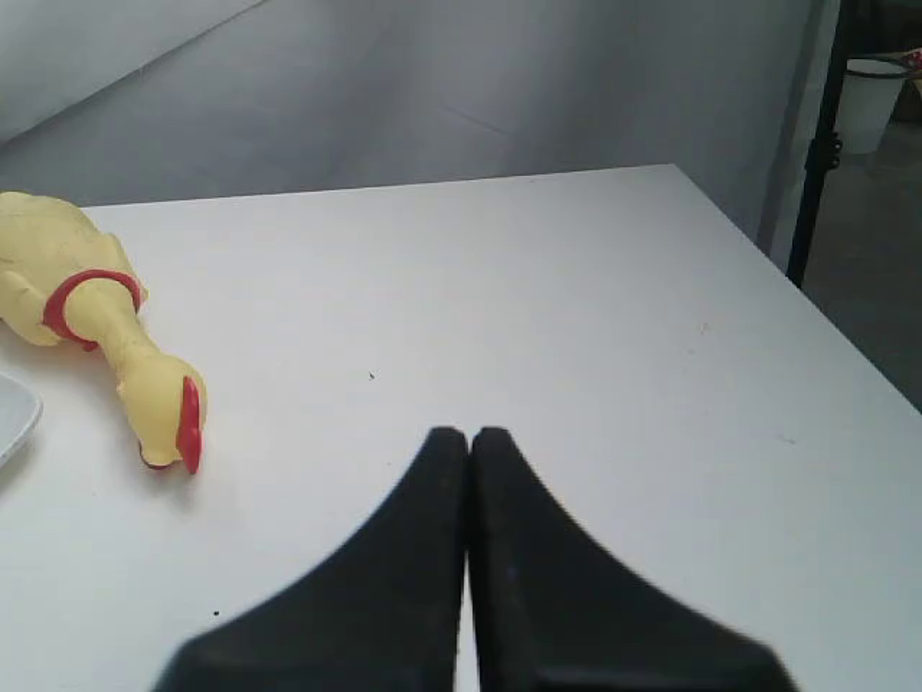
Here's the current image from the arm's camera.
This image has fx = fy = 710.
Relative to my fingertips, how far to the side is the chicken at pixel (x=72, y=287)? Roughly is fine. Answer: left 0.23 meters
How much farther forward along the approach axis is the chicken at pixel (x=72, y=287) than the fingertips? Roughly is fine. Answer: 0.30 meters
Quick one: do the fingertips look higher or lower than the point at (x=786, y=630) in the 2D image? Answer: higher
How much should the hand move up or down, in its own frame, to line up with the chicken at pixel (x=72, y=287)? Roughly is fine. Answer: down 0.06 meters
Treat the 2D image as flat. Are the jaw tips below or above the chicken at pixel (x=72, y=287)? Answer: below
